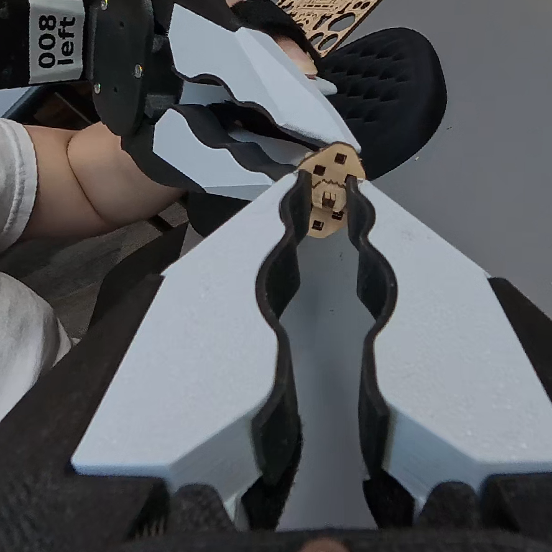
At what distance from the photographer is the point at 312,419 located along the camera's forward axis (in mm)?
210

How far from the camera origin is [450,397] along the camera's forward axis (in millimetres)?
72

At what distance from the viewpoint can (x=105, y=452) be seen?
0.234 feet

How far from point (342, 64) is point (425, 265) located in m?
0.259

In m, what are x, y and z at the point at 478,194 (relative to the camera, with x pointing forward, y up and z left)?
(0.215, 0.037, -0.092)

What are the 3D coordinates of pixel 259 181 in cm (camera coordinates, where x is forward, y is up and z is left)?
(18.3, 3.6, 0.5)

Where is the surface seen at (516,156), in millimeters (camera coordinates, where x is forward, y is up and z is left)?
(212, 55, -110)

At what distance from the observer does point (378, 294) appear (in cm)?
9.9

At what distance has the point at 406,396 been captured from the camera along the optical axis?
2.87 inches

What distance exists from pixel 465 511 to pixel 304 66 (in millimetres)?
197

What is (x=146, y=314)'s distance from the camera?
0.299 ft

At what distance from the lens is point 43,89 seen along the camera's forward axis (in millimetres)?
690

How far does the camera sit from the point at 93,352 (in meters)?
0.085

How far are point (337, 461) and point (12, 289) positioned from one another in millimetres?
293

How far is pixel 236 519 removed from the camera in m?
0.197
